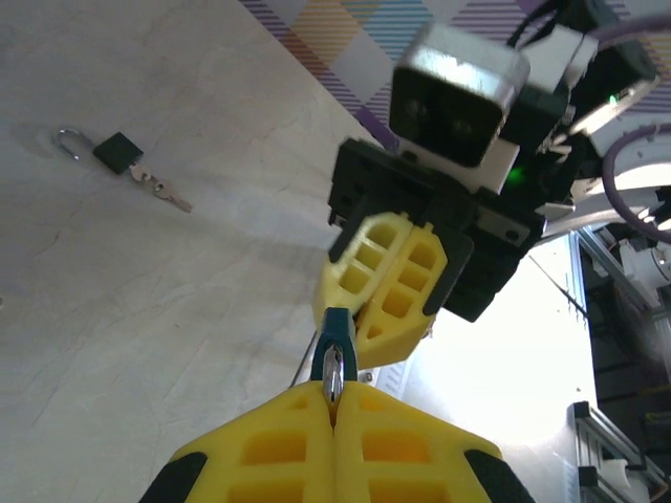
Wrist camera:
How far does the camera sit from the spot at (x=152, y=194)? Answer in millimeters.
384 mm

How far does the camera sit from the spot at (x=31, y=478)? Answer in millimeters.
255 mm

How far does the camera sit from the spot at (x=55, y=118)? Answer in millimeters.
356 mm

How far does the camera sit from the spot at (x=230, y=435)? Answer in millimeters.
68 mm

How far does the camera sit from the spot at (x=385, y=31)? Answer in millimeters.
632 mm

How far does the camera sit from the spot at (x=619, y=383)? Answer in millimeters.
1530 mm

